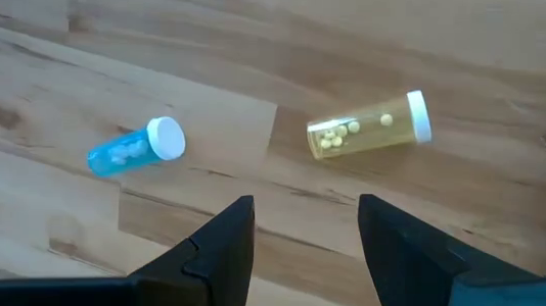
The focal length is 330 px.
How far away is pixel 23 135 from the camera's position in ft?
0.81

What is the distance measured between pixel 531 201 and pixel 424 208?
0.06 metres

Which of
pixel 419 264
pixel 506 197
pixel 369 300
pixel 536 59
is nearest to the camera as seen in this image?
pixel 419 264

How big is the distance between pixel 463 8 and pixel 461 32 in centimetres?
1.1

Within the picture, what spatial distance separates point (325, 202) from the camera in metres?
0.22

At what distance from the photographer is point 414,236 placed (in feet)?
0.25

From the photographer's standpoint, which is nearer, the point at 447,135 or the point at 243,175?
the point at 447,135

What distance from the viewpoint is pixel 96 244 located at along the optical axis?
0.27 metres

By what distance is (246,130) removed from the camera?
210 millimetres

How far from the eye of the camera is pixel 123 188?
0.25 metres

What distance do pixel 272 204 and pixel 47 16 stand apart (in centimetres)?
18.8

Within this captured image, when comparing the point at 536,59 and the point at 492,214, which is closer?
the point at 536,59

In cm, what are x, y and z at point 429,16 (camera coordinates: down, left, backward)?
(-7.0, -8.1, -16.8)

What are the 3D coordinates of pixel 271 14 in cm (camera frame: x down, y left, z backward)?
(-7.7, 0.1, -18.3)

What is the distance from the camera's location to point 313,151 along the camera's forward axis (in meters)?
0.20

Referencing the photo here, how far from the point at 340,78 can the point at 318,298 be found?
161 millimetres

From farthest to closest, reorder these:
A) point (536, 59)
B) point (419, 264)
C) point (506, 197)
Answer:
1. point (506, 197)
2. point (536, 59)
3. point (419, 264)

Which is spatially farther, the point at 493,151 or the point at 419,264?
the point at 493,151

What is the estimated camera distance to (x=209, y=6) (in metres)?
0.19

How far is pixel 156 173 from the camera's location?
0.772ft

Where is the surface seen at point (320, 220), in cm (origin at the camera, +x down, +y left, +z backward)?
(4.5, -3.2, -22.1)

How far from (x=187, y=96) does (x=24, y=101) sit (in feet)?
0.42

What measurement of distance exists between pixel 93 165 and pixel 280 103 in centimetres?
13.1
